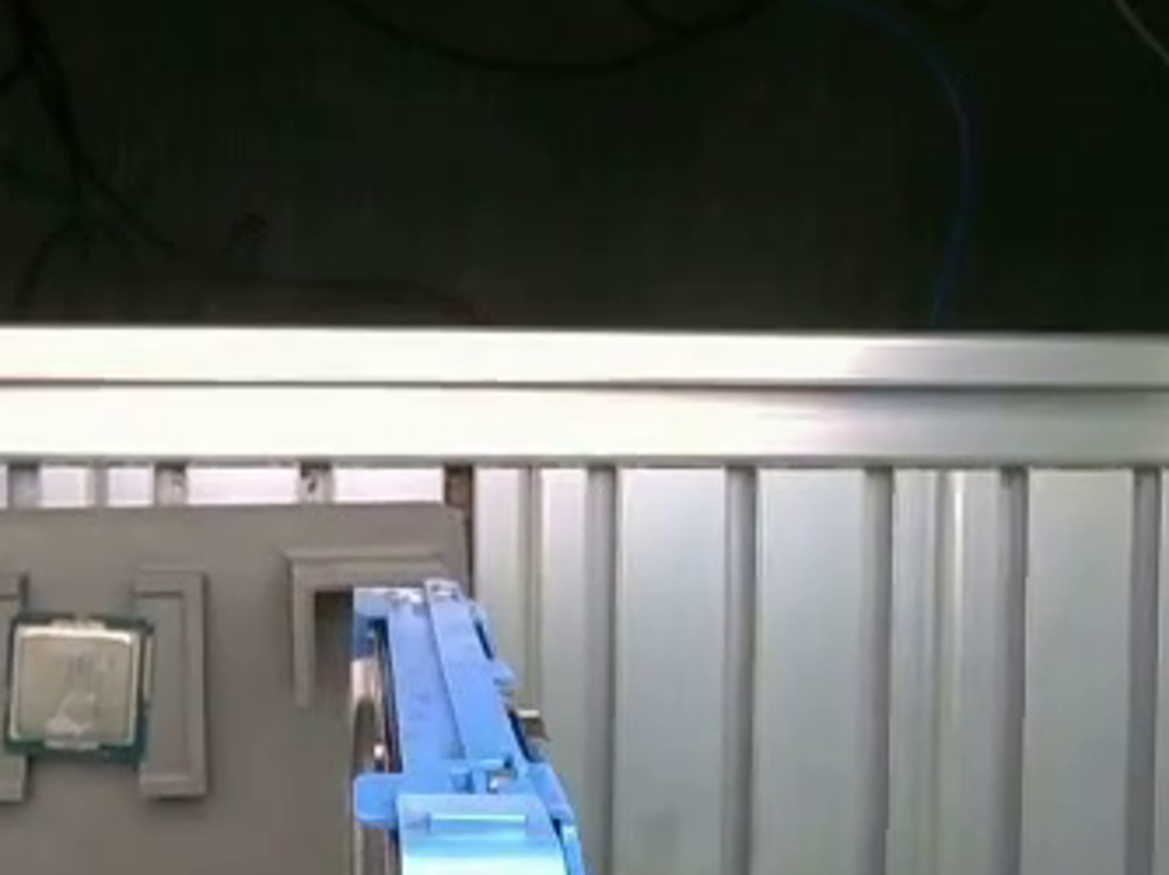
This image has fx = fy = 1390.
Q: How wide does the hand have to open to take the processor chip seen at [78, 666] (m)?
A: 0.034
